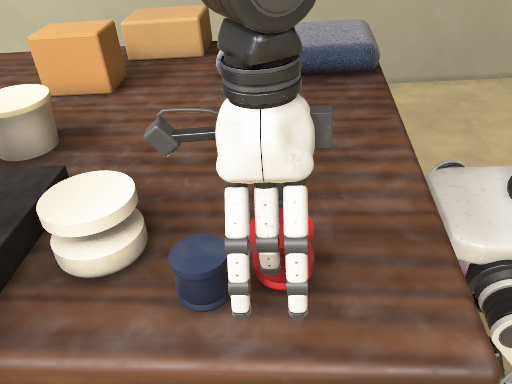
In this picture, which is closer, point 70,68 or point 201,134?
point 201,134

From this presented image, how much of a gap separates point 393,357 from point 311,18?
8.334ft

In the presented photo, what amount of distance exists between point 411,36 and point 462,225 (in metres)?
2.126

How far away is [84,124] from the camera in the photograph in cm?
83.5

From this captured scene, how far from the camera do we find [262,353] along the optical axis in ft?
1.340

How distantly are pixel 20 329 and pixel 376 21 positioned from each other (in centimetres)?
260.7

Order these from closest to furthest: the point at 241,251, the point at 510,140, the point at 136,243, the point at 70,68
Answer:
the point at 241,251, the point at 136,243, the point at 70,68, the point at 510,140

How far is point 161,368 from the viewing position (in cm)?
40.8

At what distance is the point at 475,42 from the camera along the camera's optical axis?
8.782ft

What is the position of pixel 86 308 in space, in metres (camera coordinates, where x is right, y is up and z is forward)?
(-0.165, -0.114, 0.469)

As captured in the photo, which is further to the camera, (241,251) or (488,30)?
(488,30)

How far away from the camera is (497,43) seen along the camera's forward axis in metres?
2.671

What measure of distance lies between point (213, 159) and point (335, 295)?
31.1 cm

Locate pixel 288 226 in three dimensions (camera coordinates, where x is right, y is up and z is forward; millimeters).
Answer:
(25, -26, 364)

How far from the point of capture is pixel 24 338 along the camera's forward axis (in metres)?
0.443

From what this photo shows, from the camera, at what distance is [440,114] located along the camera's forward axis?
2.452 m

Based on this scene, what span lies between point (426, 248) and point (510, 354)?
437mm

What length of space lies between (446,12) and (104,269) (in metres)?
2.639

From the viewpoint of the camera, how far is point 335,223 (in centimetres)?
54.9

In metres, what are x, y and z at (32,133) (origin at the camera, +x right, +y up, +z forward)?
(-0.336, 0.088, 0.722)

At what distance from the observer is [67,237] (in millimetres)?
499

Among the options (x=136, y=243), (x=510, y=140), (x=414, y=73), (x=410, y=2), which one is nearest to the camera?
(x=136, y=243)
